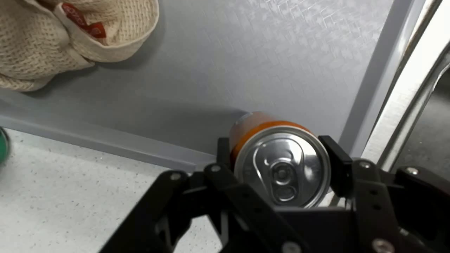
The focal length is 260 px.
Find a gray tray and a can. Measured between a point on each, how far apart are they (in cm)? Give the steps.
Gray tray: at (236, 56), depth ≈ 25.5 cm
Can: at (280, 159), depth ≈ 14.9 cm
Gap across the image ≈ 9.0 cm
Depth gap = 25.5 - 14.9 = 10.6 cm
Total distance = sqrt(gap across the image^2 + depth gap^2) = sqrt(9.0^2 + 10.6^2) = 13.9 cm
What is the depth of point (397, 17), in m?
0.242
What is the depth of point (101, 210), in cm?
29.7
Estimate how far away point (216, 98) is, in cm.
26.5
